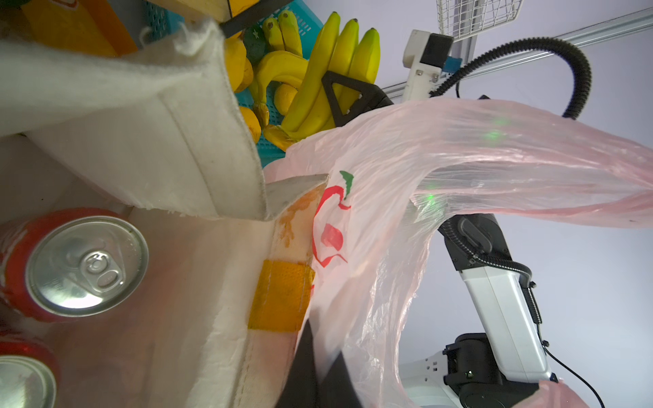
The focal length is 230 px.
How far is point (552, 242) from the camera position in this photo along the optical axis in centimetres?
60.3

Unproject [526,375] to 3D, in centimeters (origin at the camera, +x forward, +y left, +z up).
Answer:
(29.7, -26.8, -21.2)

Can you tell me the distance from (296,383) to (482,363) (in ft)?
1.374

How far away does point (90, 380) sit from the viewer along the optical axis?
0.166 m

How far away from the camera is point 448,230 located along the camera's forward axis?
0.835ft

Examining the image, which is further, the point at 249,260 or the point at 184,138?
the point at 249,260

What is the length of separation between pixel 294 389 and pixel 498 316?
336 millimetres

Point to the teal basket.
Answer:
[161, 21]

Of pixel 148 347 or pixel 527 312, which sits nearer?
pixel 148 347

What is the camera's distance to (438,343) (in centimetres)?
73.0

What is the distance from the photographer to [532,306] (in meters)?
0.284

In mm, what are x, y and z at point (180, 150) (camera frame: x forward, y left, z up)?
(99, 61, 21)

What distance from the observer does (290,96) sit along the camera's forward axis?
447 millimetres

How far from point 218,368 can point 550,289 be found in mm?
825

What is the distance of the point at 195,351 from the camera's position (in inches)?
5.59

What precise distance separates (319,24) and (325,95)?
0.255 metres

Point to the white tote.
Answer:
(123, 105)

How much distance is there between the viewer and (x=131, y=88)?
0.198 ft

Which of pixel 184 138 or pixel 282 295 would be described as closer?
pixel 184 138
